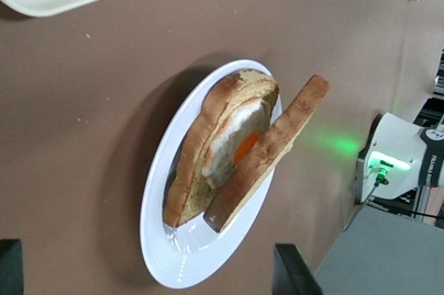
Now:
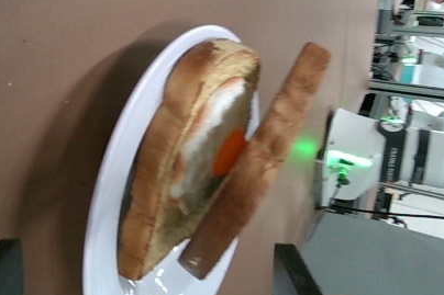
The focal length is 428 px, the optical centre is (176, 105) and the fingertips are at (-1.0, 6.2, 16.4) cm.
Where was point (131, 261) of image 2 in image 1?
[172, 214]
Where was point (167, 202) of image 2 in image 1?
[199, 178]
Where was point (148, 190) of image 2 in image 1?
[187, 169]
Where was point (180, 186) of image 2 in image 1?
[209, 169]
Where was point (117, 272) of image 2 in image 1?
[162, 220]
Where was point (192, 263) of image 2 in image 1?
[211, 219]
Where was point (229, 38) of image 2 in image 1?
[254, 69]
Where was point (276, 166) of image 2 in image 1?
[267, 162]
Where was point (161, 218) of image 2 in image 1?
[194, 188]
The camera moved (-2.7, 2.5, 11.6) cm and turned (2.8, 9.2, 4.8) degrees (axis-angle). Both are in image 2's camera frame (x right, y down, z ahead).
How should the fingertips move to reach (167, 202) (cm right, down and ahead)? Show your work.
Match in image 1: (199, 178)
Lens distortion: small
With the camera's turn undone = (199, 178) rotated by (-2.8, -9.2, -4.8) degrees = (137, 201)
Disparity in x = 137 - 167 = -30 px
Pixels from centre = 137 - 176 = -39 px
Depth = (focal length * move right - pixels from centre * move ahead) / disparity = (428 * (-2.7) - (-39) * 11.6) / (-30) = (-1155.6 - (-452.4)) / (-30) = -703.2 / (-30) = 23.4 cm
Right of the camera = (x - centre x) * depth / focal length = (167 - 176) * 23.4 / 428 = -0.5 cm
Down from the camera = (y - centre y) * depth / focal length = (202 - 105) * 23.4 / 428 = 5.3 cm
Offset = (right, down, depth) - fingertips = (-0.5, 5.3, 23.4) - (-1.0, 6.2, 16.4) = (0.5, -0.9, 7.0) cm
Is that point where the fingertips would close? no
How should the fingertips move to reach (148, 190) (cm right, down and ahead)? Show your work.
Match in image 1: (187, 169)
Lens distortion: small
With the camera's turn undone = (187, 169) rotated by (-2.8, -9.2, -4.8) degrees = (124, 193)
Disparity in x = 124 - 148 = -24 px
Pixels from centre = 124 - 176 = -52 px
Depth = (focal length * move right - pixels from centre * move ahead) / disparity = (428 * (-2.7) - (-52) * 11.6) / (-24) = (-1155.6 - (-603.2)) / (-24) = -552.4 / (-24) = 23.0 cm
Right of the camera = (x - centre x) * depth / focal length = (148 - 176) * 23.0 / 428 = -1.5 cm
Down from the camera = (y - centre y) * depth / focal length = (190 - 105) * 23.0 / 428 = 4.6 cm
Offset = (right, down, depth) - fingertips = (-1.5, 4.6, 23.0) - (-1.0, 6.2, 16.4) = (-0.5, -1.6, 6.6) cm
Is that point where the fingertips would close? no
